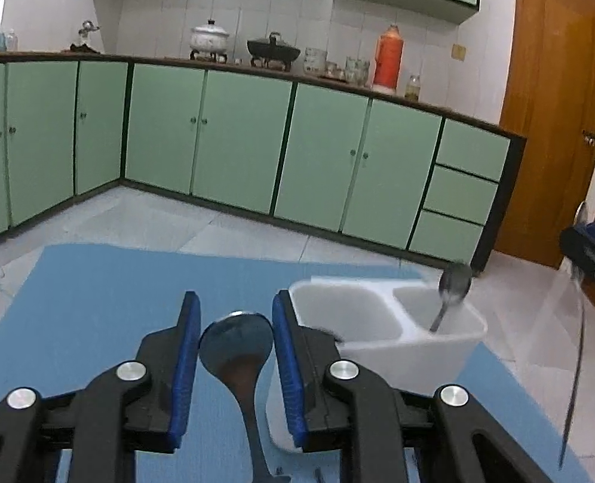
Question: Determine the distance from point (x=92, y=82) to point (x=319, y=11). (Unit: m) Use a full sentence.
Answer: The distance from point (x=92, y=82) to point (x=319, y=11) is 1.40 m.

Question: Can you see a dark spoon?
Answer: yes

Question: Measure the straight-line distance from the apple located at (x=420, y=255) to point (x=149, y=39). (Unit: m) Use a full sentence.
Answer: I can't find the apple in this picture.

